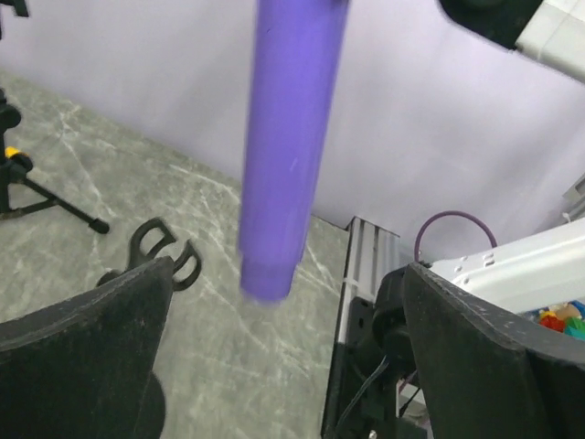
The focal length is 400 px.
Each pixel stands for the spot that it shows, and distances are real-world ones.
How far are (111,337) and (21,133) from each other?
1.854 feet

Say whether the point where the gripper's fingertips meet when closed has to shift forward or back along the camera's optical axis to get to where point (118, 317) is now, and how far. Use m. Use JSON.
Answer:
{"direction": "back", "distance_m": 0.043}

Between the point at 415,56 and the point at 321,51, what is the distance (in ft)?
1.537

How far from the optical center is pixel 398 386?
0.470m

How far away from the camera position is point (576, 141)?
564mm

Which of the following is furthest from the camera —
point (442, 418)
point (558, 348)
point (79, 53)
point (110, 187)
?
point (79, 53)

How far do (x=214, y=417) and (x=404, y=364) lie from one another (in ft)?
0.646

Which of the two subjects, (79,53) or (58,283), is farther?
(79,53)

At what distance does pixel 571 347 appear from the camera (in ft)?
0.231

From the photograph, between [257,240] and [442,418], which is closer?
[442,418]

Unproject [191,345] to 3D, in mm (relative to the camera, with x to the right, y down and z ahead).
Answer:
(-107, 134, 421)

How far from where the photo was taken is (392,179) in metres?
0.654

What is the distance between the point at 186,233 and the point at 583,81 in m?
0.447

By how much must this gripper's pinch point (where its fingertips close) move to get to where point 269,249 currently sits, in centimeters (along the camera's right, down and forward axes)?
(-0.7, -0.6, 1.6)

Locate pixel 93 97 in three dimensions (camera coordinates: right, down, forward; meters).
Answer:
(-0.333, -0.204, 0.666)

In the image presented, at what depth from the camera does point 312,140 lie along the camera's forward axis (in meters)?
0.146

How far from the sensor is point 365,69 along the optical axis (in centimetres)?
56.0

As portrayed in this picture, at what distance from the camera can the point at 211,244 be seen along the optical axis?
0.534 meters

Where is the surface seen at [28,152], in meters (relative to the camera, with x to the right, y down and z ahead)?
(-0.347, -0.089, 0.525)

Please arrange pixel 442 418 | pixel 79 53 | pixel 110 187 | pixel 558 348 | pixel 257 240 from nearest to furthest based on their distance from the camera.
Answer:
1. pixel 558 348
2. pixel 442 418
3. pixel 257 240
4. pixel 110 187
5. pixel 79 53

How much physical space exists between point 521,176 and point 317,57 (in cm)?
59.3

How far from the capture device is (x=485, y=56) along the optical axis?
1.708 feet

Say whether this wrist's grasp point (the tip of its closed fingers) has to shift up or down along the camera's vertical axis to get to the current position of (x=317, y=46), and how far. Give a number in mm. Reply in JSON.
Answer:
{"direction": "up", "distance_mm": 76}

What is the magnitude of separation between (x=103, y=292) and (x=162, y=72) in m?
0.590

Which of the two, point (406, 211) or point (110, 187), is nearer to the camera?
point (110, 187)

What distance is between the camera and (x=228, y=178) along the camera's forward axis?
2.138 ft

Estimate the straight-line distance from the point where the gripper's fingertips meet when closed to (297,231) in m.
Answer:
0.020
